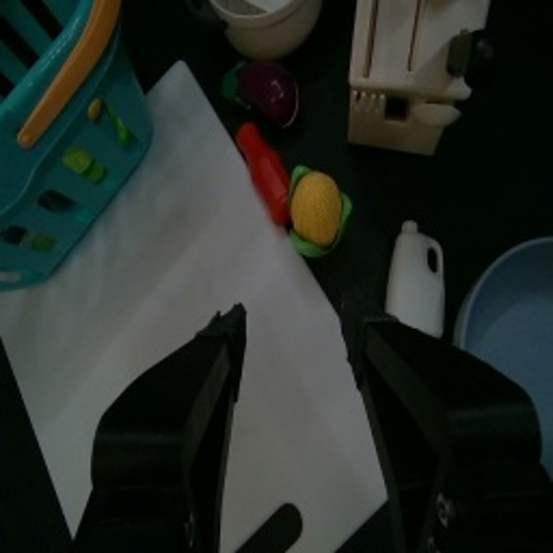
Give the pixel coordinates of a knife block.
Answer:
(411, 76)

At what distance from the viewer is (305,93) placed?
0.937ft

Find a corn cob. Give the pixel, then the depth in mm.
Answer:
(320,210), 209 mm

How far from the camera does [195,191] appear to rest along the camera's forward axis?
0.949 feet

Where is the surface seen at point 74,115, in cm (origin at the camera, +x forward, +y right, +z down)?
(20.8, -12.6, -7.4)

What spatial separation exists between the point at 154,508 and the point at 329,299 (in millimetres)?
200

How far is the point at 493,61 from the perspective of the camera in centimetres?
13.6

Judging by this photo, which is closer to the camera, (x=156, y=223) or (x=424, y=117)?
(x=424, y=117)

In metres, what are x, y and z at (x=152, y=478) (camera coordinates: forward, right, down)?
(0.070, -0.026, 0.032)

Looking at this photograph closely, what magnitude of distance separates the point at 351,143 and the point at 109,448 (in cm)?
24.6

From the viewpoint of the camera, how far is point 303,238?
0.227 m

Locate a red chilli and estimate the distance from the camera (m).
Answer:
(266, 176), 0.253 m

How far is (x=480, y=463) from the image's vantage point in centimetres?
7.1

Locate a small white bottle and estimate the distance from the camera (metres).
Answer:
(415, 284), 0.223 metres

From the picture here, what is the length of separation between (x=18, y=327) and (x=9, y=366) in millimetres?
26

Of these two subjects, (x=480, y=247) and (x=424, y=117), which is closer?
(x=424, y=117)

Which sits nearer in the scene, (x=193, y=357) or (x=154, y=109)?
(x=193, y=357)

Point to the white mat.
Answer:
(139, 333)

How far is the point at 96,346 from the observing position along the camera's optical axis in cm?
28.5

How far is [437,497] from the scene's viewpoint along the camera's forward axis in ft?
0.257

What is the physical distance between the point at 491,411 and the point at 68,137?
0.247 m

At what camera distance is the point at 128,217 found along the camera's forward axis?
298 millimetres

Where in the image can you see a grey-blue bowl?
(508, 327)
